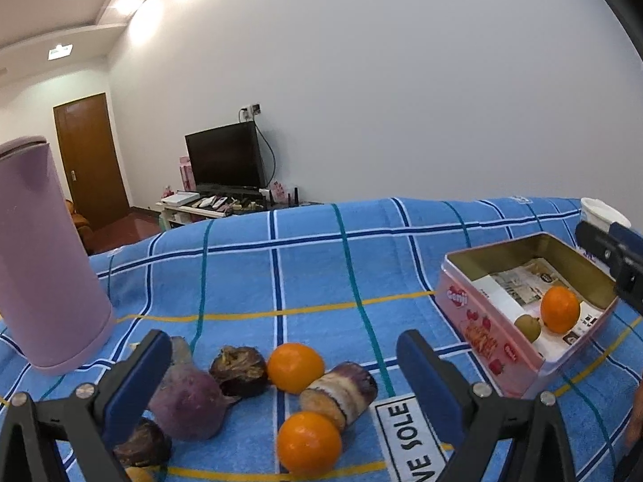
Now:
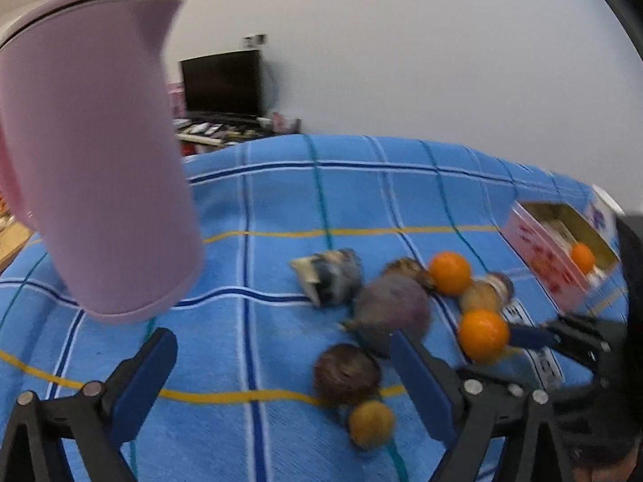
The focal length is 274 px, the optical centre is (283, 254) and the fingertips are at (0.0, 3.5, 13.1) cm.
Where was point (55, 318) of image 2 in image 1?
[14, 363]
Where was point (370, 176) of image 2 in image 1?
[256, 256]
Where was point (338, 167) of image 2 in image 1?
[224, 251]
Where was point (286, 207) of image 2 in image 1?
[177, 292]
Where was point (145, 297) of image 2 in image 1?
[56, 358]
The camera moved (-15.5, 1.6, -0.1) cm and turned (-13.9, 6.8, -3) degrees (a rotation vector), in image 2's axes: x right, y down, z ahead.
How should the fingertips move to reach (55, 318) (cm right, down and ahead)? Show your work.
Match in image 1: (14, 363)
Lens distortion: too large to triangulate
Depth ≈ 17.3 cm
Right of the camera ≈ -19.9 cm
Down from the camera ≈ 5.6 cm
From the fingertips = (right, down, depth) - fingertips = (-19.9, 5.6, 17.3) - (0.0, 3.5, 13.1) = (-19.9, 2.1, 4.2) cm
Would closing now pinch that exact spot? no
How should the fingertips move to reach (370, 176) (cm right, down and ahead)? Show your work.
Match in image 1: (256, 256)
Lens distortion: small
Corrected for the turn = (256, 256) rotated by (13.9, -6.8, 3) degrees = (223, 185)
Shift in x = 223 - 370 = -147 px
Pixels from centre = 223 - 283 = -60 px
Depth = (focal length × move right - pixels from centre × move ahead) / shift = (274 × (-15.5) - (-60) × (-0.1)) / (-147) = (-4247 - 6) / (-147) = -4253 / (-147) = 28.9 cm
Right of the camera ≈ 9.9 cm
Down from the camera ≈ -8.9 cm
From the fingertips = (right, down, depth) - fingertips = (9.9, -8.9, 28.9) - (0.0, 3.5, 13.1) = (9.9, -12.4, 15.8) cm
Would closing now pinch that exact spot? no
